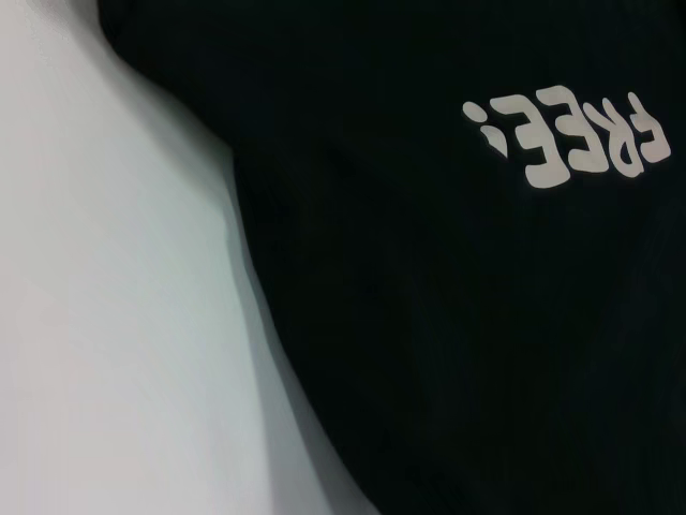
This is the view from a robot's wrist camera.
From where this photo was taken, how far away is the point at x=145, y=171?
21.3 centimetres

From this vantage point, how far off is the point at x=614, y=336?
29.8 centimetres

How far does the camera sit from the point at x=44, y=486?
16.4 centimetres

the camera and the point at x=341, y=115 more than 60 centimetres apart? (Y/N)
N

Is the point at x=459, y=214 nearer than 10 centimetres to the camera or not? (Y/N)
N

